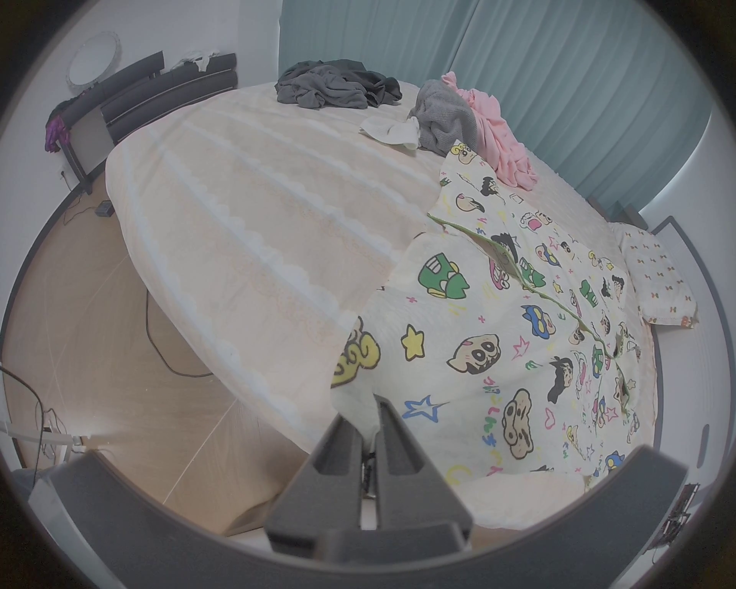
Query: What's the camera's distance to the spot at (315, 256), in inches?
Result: The depth is 6 inches.
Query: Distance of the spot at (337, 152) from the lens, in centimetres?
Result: Roughly 25 centimetres.
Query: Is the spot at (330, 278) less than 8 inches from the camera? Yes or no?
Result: yes
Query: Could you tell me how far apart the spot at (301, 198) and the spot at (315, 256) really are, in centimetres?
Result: Around 8 centimetres, point to point.
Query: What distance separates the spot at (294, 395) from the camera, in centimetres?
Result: Estimated at 12 centimetres.
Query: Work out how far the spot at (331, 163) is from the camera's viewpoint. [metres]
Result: It's roughly 0.23 metres from the lens.
